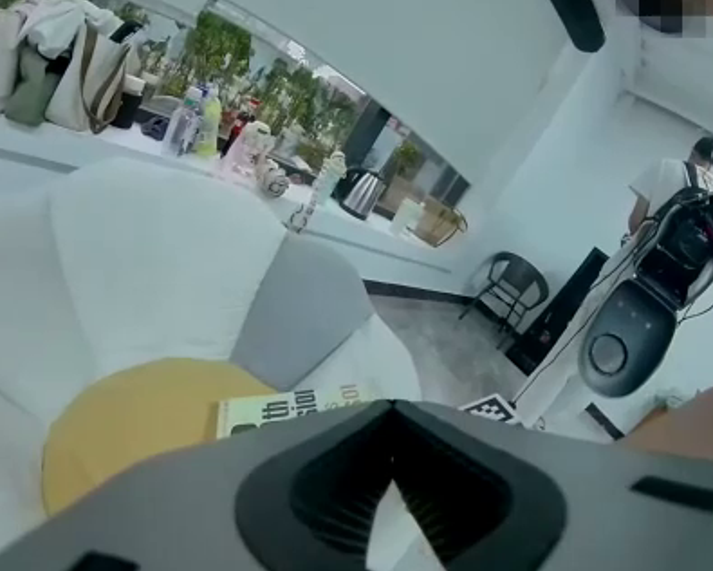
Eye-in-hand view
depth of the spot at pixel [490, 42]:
0.9 m
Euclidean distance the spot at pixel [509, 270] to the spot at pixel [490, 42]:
1.6 m
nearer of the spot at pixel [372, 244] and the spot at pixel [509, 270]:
the spot at pixel [372, 244]
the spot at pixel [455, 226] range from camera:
1.6 m
